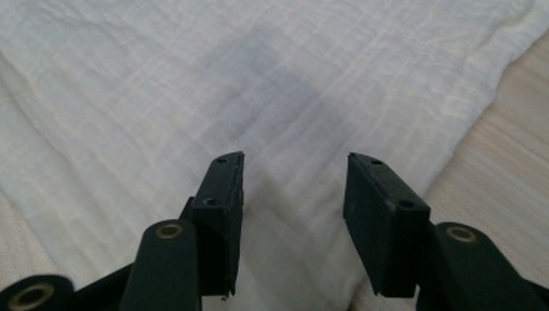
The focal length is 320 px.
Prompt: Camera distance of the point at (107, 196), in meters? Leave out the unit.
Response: 0.12

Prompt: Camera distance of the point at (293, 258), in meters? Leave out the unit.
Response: 0.11

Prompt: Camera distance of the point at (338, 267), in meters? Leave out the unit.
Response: 0.10

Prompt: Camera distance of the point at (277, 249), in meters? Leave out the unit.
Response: 0.11

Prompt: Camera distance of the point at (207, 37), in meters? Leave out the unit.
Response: 0.15

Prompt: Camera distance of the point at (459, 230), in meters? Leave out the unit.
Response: 0.07

